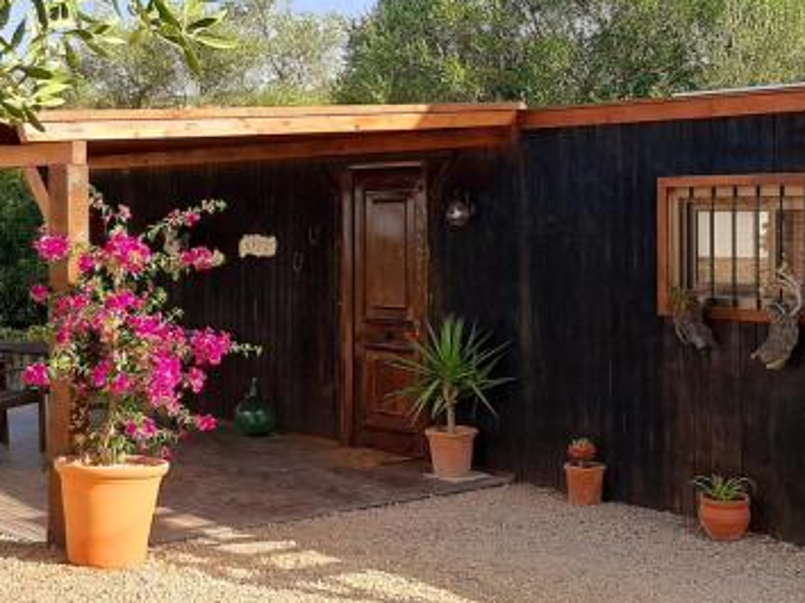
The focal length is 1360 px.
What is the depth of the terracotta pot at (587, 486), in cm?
737.5
